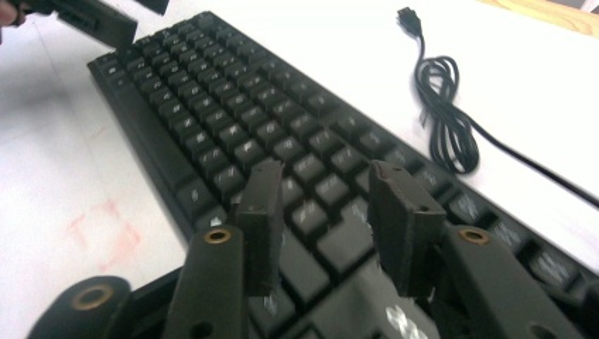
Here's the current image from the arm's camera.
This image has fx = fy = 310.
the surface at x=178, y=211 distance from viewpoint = 16.5cm.
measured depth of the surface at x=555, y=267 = 12.4cm.
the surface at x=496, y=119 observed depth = 21.3cm.
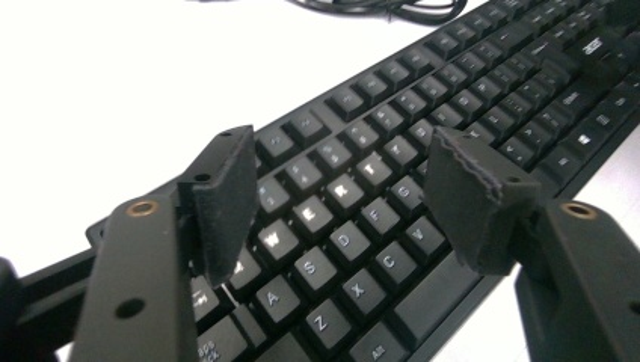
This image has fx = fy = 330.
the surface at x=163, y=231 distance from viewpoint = 6.8cm.
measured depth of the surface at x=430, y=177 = 10.7cm.
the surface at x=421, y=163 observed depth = 16.9cm.
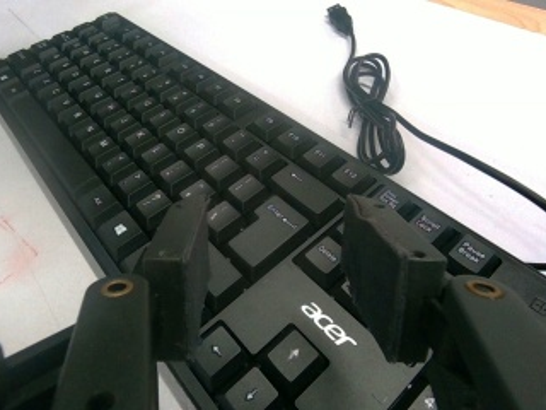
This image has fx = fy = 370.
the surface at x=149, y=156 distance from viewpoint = 19.2cm.
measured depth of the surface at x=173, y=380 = 13.6cm.
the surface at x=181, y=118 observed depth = 21.9cm.
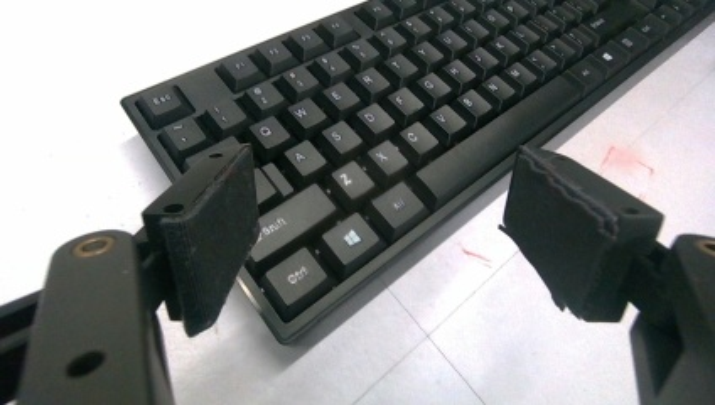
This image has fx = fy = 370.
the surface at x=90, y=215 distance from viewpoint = 14.7cm.
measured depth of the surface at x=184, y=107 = 15.7cm.
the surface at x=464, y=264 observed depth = 15.4cm.
